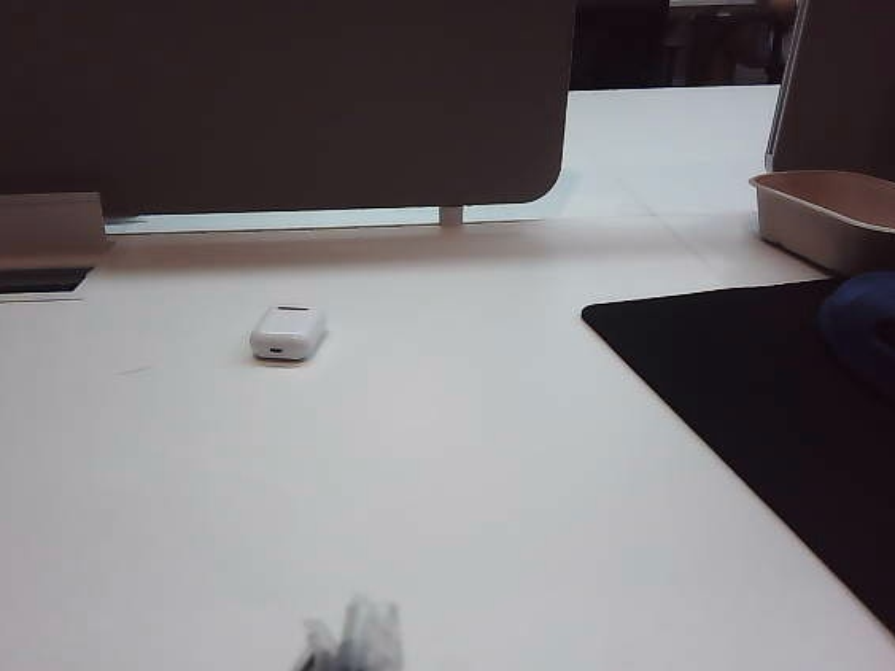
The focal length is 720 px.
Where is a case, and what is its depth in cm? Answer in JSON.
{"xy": [285, 333], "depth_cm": 47.2}
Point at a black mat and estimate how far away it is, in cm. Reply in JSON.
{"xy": [776, 430], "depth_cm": 39.5}
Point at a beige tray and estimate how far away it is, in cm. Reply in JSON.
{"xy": [835, 215], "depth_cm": 54.9}
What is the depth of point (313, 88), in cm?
62.7
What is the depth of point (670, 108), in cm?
120.7
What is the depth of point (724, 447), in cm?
38.3
